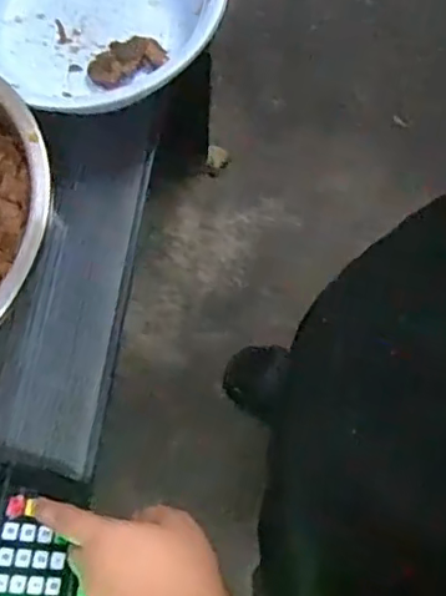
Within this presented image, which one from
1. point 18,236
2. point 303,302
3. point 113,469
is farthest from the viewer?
point 303,302

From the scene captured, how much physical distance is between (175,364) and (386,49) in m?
0.739

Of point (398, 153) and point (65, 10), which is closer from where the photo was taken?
point (65, 10)

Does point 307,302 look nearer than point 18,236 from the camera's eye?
No

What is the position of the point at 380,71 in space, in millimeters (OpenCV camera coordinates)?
(315, -450, 1357)

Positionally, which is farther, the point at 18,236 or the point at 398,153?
the point at 398,153

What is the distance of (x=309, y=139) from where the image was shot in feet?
4.567

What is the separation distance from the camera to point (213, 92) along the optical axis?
53.71 inches

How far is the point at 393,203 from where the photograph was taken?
54.79 inches

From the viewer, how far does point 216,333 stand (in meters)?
1.313

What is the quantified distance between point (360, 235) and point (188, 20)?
2.759 feet

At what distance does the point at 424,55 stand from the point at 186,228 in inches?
22.78

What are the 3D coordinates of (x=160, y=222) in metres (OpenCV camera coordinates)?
(-0.124, -0.150, 1.366)

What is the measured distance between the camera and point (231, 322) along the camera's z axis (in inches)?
52.02

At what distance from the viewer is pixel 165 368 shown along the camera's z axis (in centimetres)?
128.7

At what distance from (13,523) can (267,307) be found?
2.828ft

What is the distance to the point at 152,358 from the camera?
128.9cm

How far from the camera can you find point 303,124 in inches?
54.59

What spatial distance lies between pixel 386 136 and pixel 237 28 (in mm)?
369

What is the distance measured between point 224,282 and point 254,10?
1.760 ft

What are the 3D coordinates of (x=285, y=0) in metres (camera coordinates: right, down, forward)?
(0.125, -0.582, 1.309)

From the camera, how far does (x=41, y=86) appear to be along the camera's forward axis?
2.073ft

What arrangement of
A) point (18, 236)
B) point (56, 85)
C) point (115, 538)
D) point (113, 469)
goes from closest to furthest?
point (115, 538) < point (18, 236) < point (56, 85) < point (113, 469)
